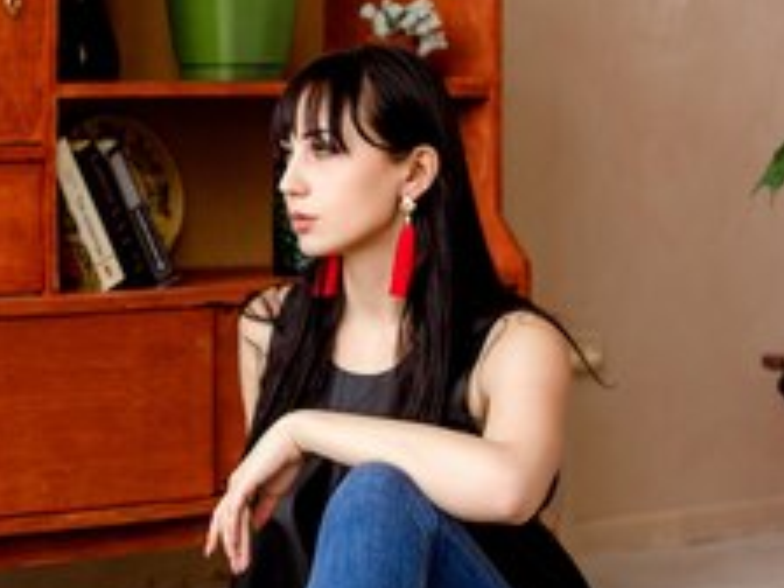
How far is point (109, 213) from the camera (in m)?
4.535
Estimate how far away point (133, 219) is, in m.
4.555
